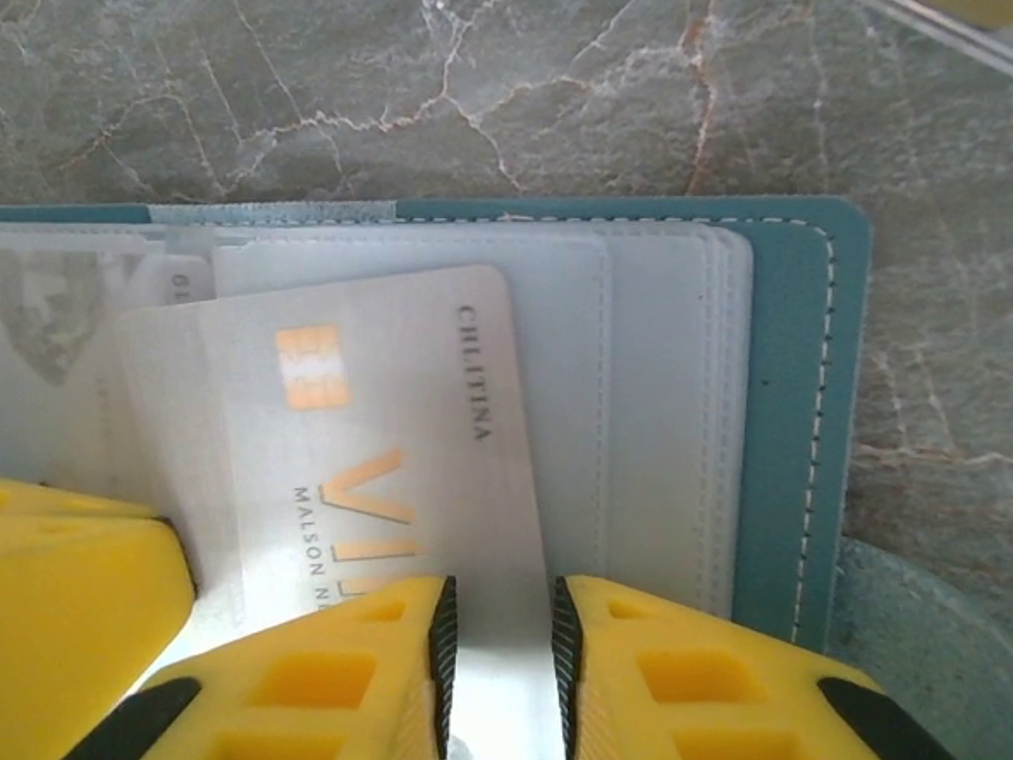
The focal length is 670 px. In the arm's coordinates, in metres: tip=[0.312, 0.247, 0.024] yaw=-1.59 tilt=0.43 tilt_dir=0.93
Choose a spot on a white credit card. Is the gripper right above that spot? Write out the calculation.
White credit card: pixel (375, 444)
Going straight down, the gripper lands at: (506, 604)
Offset right in the picture ≈ -0.016 m
Offset up in the picture ≈ 0.023 m
Picture right, in the arm's axes = (cos(yaw), sin(yaw)) = (cos(-1.59), sin(-1.59)) = (-0.019, -1.000)
Picture up, in the arm's axes = (-sin(yaw), cos(yaw)) = (1.000, -0.019)
Move = offset right × picture right + offset up × picture up = -0.016 × (-0.019, -1.000) + 0.023 × (1.000, -0.019) = (0.023, 0.016) m
Target = tip + move = (0.312, 0.247) + (0.023, 0.016) = (0.335, 0.263) m
Distance to move = √(0.023² + 0.016²) = 0.028 m
Lined up (within 0.02 m)? 0.028 ≥ 0.02, so no
